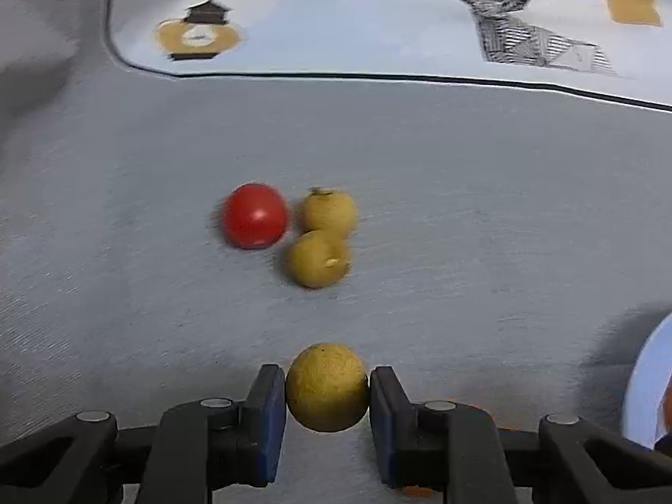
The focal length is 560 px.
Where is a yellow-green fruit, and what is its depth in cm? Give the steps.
Position in the image: (326, 387)
Opposite edges: (327, 343), (327, 433)
Size in pixels = 433 - 343 = 90 px
Actual size: about 2.4 cm
Distance from the camera = focal length * actual size / size in pixels = 560 * 2.4 / 90 = 14.9 cm
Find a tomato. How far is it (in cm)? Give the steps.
Position in the image: (253, 216)
Opposite edges: (219, 216), (289, 216)
Size in pixels = 289 - 219 = 70 px
Actual size: about 3.4 cm
Distance from the camera = focal length * actual size / size in pixels = 560 * 3.4 / 70 = 27.2 cm
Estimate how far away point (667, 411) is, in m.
0.144
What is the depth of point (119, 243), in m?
0.268
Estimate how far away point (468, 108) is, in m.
0.359
